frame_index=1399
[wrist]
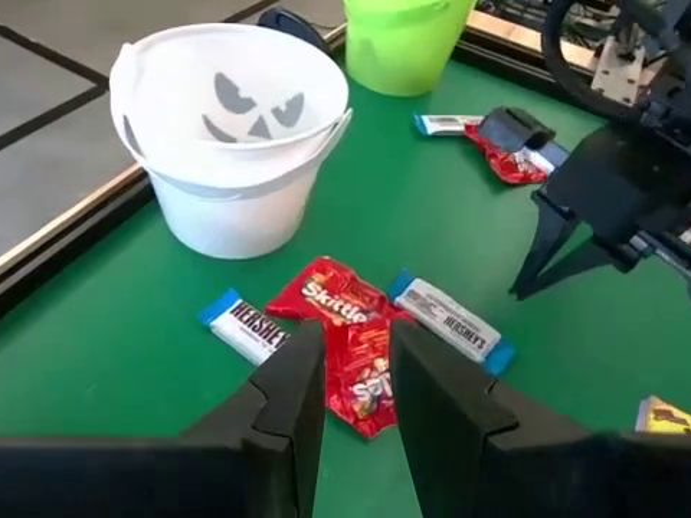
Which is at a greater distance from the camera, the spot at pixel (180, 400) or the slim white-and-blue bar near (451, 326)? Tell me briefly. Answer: the slim white-and-blue bar near (451, 326)
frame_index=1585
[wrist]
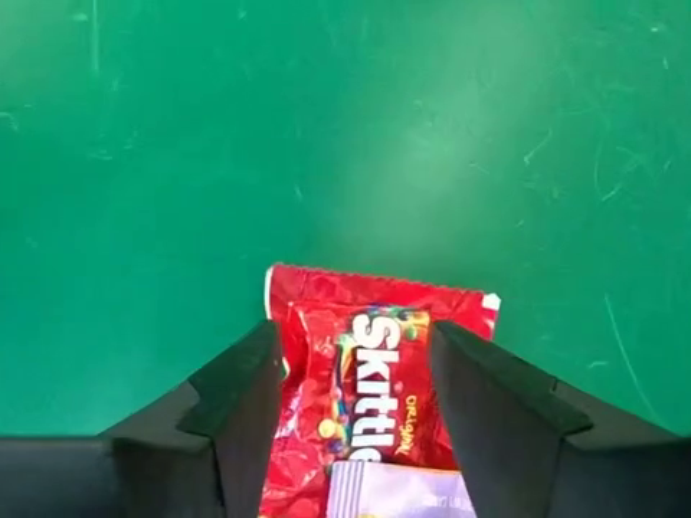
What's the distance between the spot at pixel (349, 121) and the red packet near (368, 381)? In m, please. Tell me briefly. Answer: About 0.084 m.
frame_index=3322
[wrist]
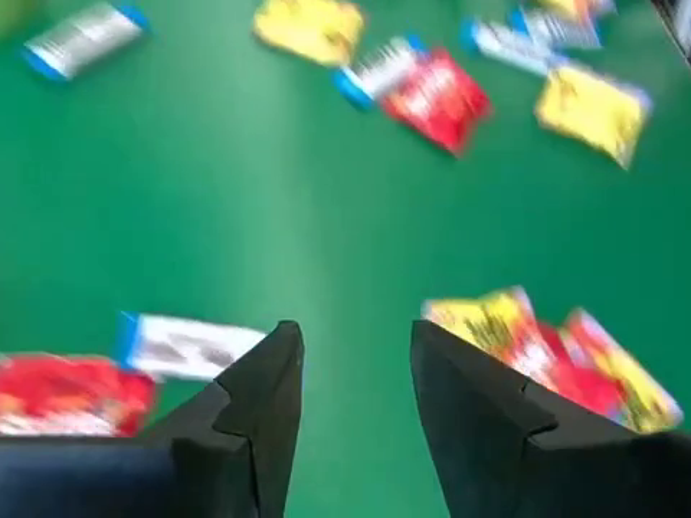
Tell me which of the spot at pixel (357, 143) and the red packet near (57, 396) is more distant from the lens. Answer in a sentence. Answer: I think the spot at pixel (357, 143).
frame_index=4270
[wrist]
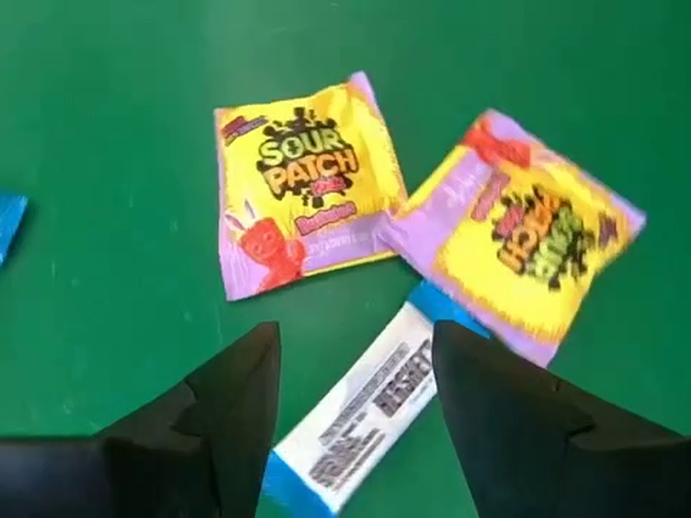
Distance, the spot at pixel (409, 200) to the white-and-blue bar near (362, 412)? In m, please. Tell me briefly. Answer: About 0.084 m, straight-line.
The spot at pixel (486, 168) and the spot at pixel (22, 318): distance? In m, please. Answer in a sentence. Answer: They're about 0.190 m apart.
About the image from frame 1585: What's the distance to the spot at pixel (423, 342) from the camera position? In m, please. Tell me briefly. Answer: Somewhere near 0.140 m.
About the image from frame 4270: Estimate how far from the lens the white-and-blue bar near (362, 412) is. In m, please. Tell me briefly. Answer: About 0.164 m from the camera.
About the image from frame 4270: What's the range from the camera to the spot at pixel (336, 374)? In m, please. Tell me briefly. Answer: Maybe 0.173 m.
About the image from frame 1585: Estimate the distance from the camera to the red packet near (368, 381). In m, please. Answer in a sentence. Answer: The camera is 0.136 m from the red packet near (368, 381).
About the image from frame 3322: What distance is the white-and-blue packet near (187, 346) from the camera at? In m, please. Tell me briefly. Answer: Depth: 0.256 m.
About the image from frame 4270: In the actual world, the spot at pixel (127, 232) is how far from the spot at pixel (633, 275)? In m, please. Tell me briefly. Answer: Looks like 0.205 m.
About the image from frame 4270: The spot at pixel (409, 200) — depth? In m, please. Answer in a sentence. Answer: The camera is 0.190 m from the spot at pixel (409, 200).
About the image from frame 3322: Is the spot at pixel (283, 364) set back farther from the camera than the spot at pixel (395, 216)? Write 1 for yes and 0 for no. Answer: 0
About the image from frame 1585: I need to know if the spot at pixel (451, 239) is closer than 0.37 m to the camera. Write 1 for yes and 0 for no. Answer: 1
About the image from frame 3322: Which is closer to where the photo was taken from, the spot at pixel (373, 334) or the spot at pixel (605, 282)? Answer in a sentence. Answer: That's the spot at pixel (373, 334).
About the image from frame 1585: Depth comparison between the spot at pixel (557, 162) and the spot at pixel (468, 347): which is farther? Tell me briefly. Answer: Probably the spot at pixel (557, 162).
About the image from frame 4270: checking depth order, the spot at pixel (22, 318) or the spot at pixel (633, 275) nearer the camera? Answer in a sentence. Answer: The spot at pixel (22, 318) sits closer.
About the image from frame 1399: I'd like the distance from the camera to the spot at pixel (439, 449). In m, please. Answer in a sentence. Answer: It's roughly 0.074 m from the lens.
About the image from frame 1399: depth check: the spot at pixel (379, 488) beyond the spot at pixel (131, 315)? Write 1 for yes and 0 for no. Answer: 0
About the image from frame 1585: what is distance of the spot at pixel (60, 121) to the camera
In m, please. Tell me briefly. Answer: Roughly 0.146 m.
